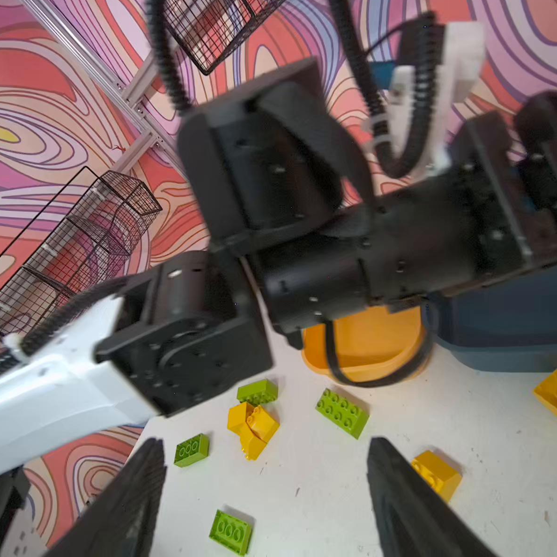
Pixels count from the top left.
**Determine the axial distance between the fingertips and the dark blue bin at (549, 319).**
Looks like 8.2 inches.

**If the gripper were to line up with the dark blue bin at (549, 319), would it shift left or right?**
Right, no doubt.

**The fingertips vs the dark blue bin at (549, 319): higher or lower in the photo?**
The fingertips are lower in the photo.

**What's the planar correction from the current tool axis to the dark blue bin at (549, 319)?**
Go 12.0 inches to the right and 3.9 inches down.

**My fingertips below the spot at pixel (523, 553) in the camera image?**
No.

